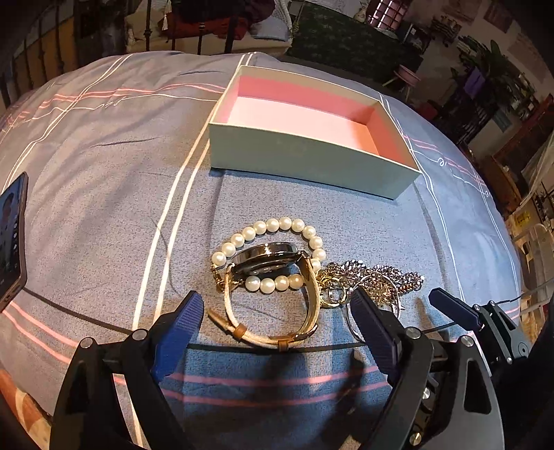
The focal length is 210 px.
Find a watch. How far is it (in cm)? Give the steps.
Pixel: (260, 260)
Edges: (221, 290), (319, 300)
Apparent size = sqrt((319 - 221)^2 + (300 - 290)^2) = 99 px
Physical size ≈ 5.9 cm
Distance = focal length * physical size / apparent size = 210 * 5.9 / 99 = 12.5 cm
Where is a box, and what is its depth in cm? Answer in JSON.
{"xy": [276, 122], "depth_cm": 23.0}
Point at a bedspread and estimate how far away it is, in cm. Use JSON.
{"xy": [130, 211], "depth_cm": 13.9}
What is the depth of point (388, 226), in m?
0.189
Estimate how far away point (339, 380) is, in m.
0.107
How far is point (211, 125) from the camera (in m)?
0.140
